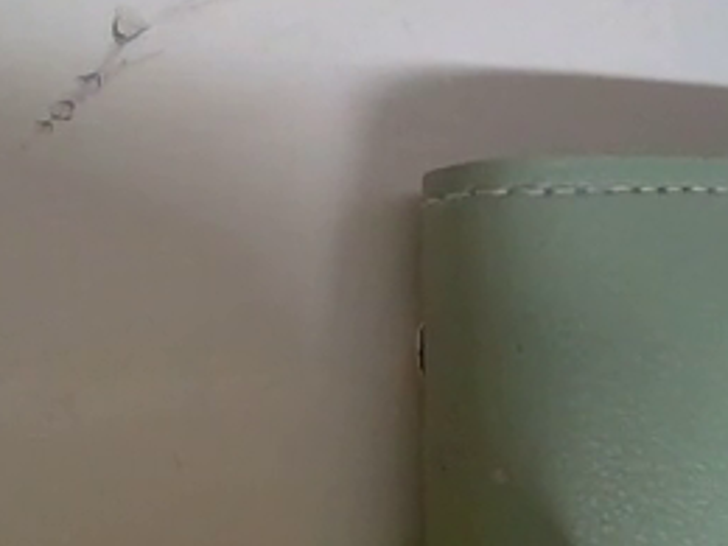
From the camera, how far is the grey-green card holder @ (721, 382), in millimeters? Answer: 101
What's the z-distance of the point at (477, 351) from the camera, in millimeters? Answer: 95
Judging from the image, how far is the point at (376, 4) from the grey-green card holder @ (721, 382), in millimeters? Answer: 48
In the actual world, the point at (466, 172) is how far from the point at (208, 315), in millimeters? Answer: 25
Please report the distance between the lens and the point at (208, 315). Measure in millimeters. Answer: 96
Compare the point at (505, 91) with the point at (23, 211): which one is closer to the camera? Answer: point at (23, 211)
Give the depth of the point at (466, 172) relative to the camera. Measure in millimeters. Answer: 96
